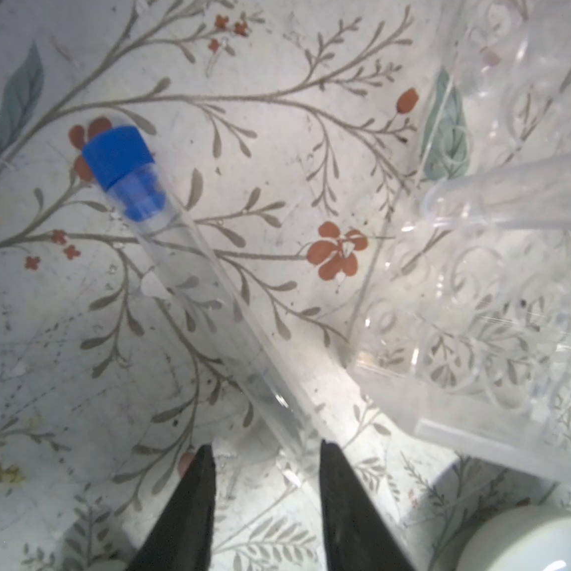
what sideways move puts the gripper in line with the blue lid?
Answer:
left by 38mm
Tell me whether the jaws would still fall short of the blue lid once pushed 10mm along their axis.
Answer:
yes
